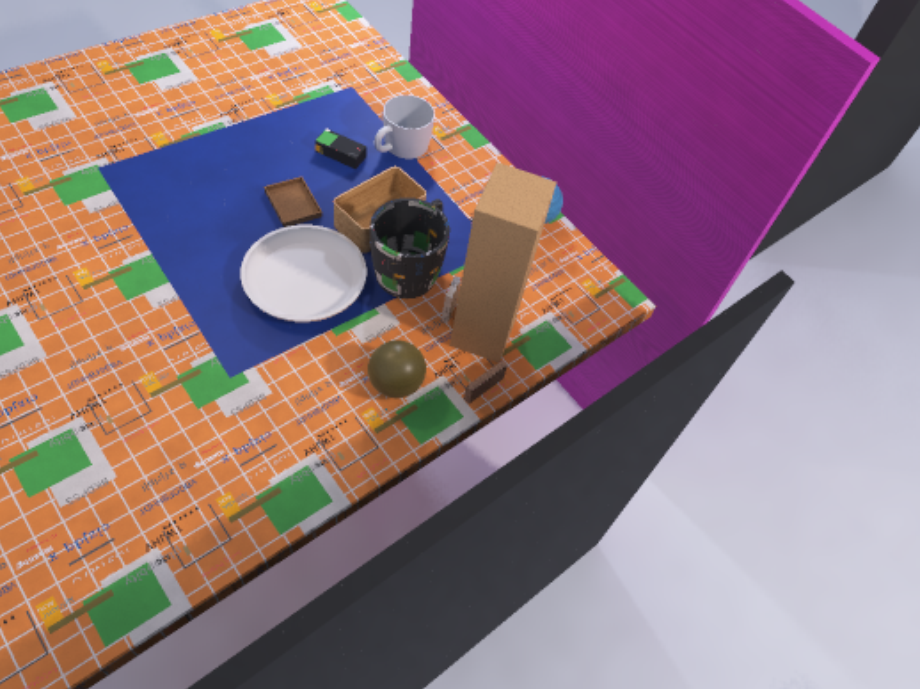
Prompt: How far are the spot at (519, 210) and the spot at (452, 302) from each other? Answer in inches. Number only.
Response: 8.5

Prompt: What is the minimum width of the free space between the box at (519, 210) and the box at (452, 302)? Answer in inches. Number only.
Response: 0.5

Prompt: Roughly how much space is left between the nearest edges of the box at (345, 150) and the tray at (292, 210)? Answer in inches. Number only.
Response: 2.3

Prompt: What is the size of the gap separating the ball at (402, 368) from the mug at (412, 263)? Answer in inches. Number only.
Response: 3.4

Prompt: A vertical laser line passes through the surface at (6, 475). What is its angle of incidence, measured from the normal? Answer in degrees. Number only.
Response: 0

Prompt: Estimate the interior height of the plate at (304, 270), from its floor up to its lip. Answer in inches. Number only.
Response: 0.6

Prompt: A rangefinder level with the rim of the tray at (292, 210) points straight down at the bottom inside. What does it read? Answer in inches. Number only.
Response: 0.3

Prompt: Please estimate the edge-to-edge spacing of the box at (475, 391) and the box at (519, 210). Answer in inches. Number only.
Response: 0.6

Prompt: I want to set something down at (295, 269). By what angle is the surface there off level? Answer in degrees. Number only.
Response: 0

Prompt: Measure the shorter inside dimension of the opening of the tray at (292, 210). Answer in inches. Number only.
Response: 1.9

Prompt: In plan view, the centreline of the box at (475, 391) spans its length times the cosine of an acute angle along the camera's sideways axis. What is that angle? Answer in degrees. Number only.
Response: 41

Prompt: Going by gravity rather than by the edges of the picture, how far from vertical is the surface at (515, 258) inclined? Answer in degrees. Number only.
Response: 0

